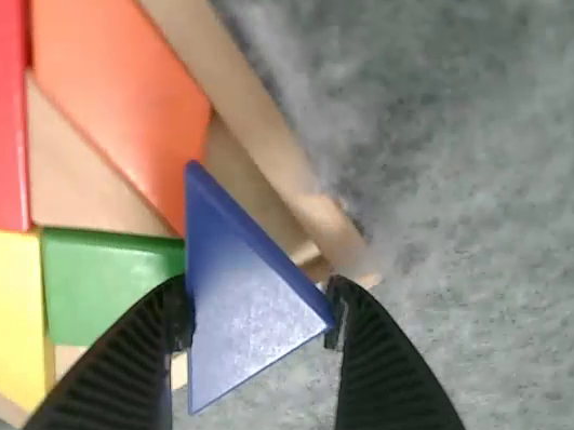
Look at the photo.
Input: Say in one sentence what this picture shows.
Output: A black gripper holds a blue triangular piece over a wooden tray of colourful flat pieces.
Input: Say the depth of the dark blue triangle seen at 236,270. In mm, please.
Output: 106 millimetres
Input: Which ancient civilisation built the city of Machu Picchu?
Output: The Inca
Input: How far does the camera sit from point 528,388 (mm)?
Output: 171 millimetres
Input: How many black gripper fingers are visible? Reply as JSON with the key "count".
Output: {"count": 2}
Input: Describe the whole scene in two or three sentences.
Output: Two black gripper fingers hold a blue triangle near the corner of a wooden tray. Red, orange, yellow and green pieces lie in the tray, with bare wood showing between some of them. The tray rests on a mottled grey surface.
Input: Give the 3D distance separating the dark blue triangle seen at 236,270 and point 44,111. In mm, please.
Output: 53 millimetres
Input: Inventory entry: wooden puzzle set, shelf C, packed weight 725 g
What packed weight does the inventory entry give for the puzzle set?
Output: The packed weight is 725 g.
